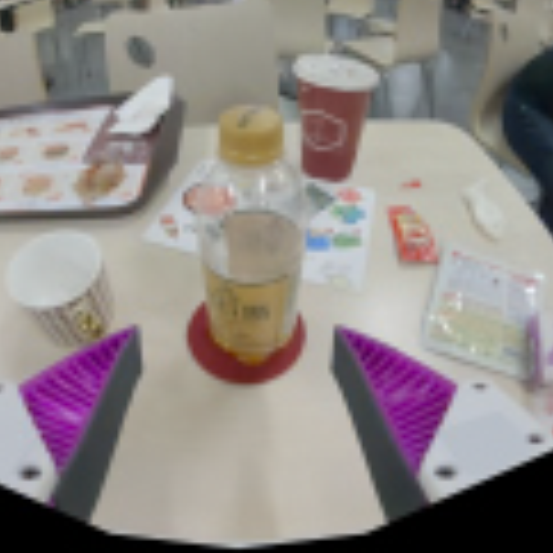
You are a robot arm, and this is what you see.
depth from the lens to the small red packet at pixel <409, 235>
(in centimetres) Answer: 38.0
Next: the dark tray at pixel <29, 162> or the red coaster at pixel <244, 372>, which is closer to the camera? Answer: red coaster
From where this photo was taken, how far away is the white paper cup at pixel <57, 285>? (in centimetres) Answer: 29.8
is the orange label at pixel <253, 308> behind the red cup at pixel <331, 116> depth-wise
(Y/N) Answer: N
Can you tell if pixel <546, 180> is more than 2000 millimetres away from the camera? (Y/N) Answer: N
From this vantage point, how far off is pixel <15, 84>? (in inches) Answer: 24.8
